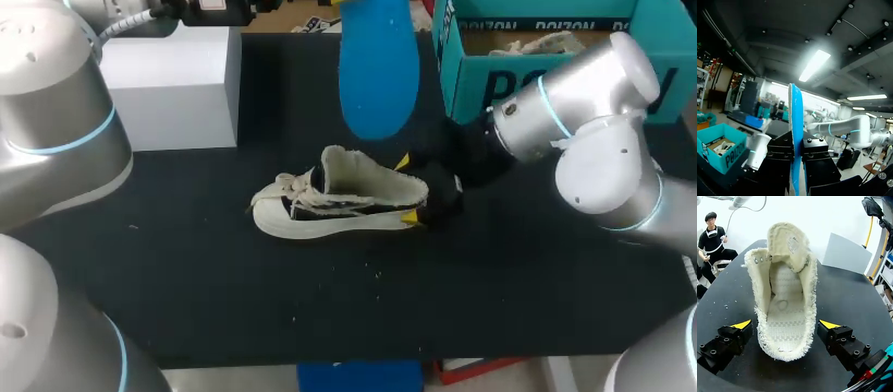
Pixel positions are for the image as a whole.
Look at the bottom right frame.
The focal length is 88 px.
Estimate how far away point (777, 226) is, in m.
0.12
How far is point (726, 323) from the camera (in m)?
0.13
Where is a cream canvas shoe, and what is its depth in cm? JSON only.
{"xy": [784, 317], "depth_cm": 14.1}
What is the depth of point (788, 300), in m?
0.17
